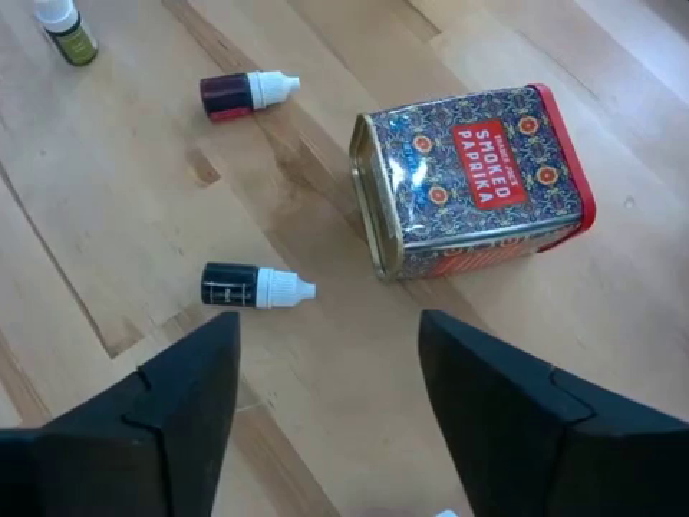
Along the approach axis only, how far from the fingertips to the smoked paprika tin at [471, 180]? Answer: 8.6 cm.
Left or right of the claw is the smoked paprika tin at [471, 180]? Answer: Right.
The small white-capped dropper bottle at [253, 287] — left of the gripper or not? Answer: Yes.
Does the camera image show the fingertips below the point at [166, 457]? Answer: No.
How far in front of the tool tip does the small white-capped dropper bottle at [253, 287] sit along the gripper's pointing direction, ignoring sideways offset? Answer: 8.4 cm.
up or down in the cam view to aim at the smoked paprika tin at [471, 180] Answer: Up.
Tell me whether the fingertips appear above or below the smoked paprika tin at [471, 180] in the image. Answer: Below.
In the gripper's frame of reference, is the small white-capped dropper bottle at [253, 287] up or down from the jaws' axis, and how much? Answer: 2.5 cm down.
